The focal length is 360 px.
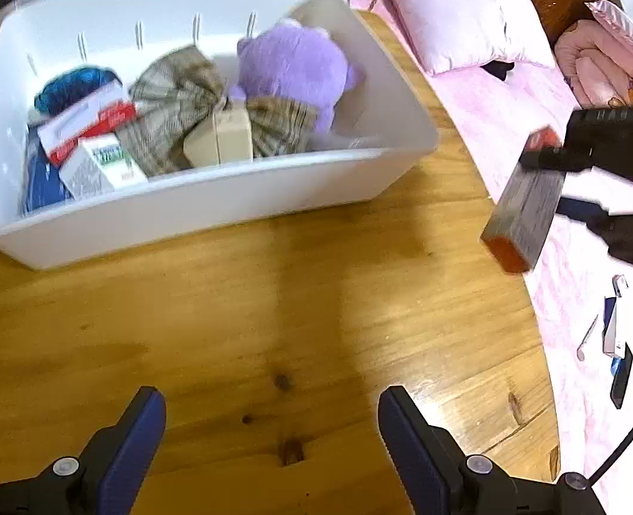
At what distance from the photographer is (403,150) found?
0.23 metres

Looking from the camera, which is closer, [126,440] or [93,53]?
[126,440]

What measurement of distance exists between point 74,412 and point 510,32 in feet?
3.19

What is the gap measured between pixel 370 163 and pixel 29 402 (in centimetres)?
27.9

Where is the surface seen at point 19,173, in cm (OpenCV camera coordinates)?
(-21.5, -7.1, 19.8)

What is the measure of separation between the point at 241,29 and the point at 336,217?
22.7 centimetres

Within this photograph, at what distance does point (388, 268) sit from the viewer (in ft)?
0.95

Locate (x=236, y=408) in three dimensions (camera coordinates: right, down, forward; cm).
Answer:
(-5.0, 9.7, 21.6)

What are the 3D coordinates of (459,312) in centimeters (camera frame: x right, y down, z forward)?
(12.8, 4.5, 30.2)

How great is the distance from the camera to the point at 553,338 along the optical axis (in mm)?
513

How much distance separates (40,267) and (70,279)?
0.078 ft

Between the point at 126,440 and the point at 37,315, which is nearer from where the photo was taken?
the point at 126,440

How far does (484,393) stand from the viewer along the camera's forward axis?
11.15 inches

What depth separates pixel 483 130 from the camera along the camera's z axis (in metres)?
0.62

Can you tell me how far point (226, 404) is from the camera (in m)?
0.21

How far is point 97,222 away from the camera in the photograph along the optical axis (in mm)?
174

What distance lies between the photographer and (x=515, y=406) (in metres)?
0.29

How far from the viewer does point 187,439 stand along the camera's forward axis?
198mm

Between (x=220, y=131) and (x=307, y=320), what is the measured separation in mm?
140

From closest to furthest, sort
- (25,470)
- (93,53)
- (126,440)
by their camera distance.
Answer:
(126,440) → (25,470) → (93,53)

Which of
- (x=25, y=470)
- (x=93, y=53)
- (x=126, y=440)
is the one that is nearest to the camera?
(x=126, y=440)

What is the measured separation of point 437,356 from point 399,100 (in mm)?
204
